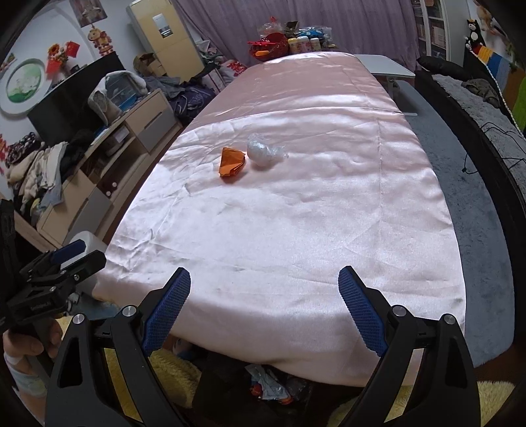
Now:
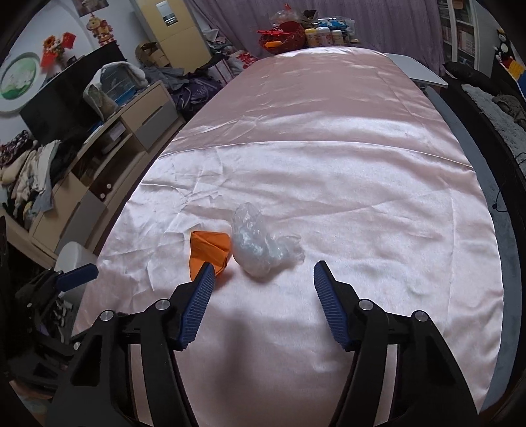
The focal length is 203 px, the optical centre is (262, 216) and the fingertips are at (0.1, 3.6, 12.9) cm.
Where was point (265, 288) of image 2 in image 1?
[266, 172]
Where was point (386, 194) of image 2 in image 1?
[334, 127]
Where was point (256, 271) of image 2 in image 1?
[261, 160]
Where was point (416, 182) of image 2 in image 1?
[355, 121]
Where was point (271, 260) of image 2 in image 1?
[269, 153]
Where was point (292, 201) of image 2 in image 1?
[279, 136]
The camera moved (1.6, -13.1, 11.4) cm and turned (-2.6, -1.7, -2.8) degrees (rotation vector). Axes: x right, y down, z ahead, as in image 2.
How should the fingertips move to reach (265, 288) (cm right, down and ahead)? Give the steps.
In image 1: (266, 172)
Lens distortion: small
With the camera's turn undone = (266, 172) rotated by (2.6, 1.7, 2.8) degrees = (275, 163)
Parallax in y = 163 − 288 = -125 px
Pixels from centre = 163 − 216 = -53 px
Depth = (focal length × move down − pixels from centre × move ahead) / parallax = (203 × (-13.1) − (-53) × 11.4) / (-125) = (-2659.3 − (-604.2)) / (-125) = -2055.1 / (-125) = 16.4 cm
Right of the camera ≈ 0.3 cm
Down from the camera ≈ 6.1 cm
From the fingertips = (right, down, depth) − fingertips = (0.3, 6.1, 16.4) − (0.1, 3.6, 12.9) = (0.2, 2.5, 3.5) cm
Would the fingertips close on that exact spot? no
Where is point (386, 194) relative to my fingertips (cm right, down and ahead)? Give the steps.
In image 1: (334, 127)
Lens distortion: too large to triangulate
Estimated depth ≈ 16.6 cm
Right of the camera ≈ 11.8 cm
Down from the camera ≈ -2.1 cm
From the fingertips = (right, down, depth) − fingertips = (11.8, -2.1, 16.6) − (0.1, 3.6, 12.9) = (11.7, -5.7, 3.7) cm
Would the fingertips close on that exact spot? no
